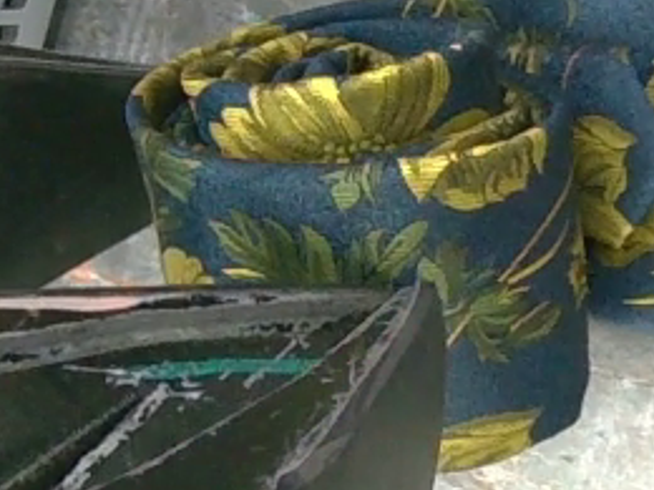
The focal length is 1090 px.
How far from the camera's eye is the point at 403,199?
155 mm

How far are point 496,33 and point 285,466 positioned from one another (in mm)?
107

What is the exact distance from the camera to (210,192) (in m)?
0.166

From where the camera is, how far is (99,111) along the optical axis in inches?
8.52

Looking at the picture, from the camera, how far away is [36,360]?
0.454 feet

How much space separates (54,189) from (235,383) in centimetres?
9.1

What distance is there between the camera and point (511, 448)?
0.174 meters

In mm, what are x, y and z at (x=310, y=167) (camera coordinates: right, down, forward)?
(-2, -11, 158)

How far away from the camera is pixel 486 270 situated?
6.35 inches

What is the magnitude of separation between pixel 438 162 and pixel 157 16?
157 millimetres

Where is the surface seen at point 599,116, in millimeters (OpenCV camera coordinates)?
(45, -21, 177)

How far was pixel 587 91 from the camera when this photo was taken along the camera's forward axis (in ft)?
0.581

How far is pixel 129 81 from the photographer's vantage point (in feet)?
0.704

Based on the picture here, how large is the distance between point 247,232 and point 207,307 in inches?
0.84

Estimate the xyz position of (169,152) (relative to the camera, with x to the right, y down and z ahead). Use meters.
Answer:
(-0.022, -0.014, 0.170)

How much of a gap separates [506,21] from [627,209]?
4.4cm

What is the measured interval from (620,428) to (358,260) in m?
0.077

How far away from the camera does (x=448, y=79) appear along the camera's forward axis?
0.538 ft
